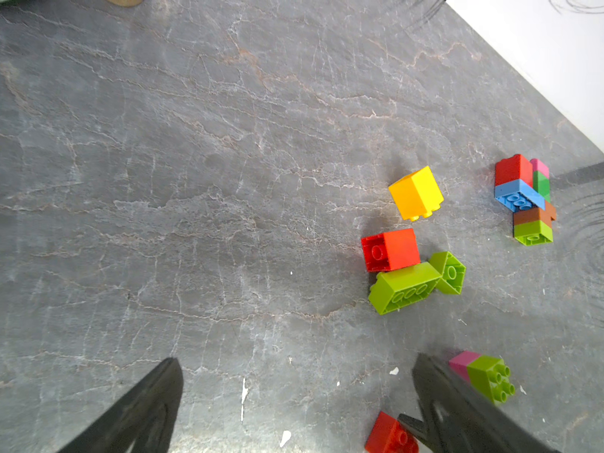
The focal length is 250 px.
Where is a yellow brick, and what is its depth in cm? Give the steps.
Location: (416, 191)
Opposite edges: (407, 175), (427, 217)
Apparent span = sqrt((427 - 407)**2 + (217 - 175)**2) = 47 px
True span ~ 4.5 cm
Depth = focal length * true span / apparent span = 250 * 4.5 / 47 = 23.9 cm
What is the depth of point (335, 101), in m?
0.27
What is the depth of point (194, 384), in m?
0.17
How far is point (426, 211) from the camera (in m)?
0.26
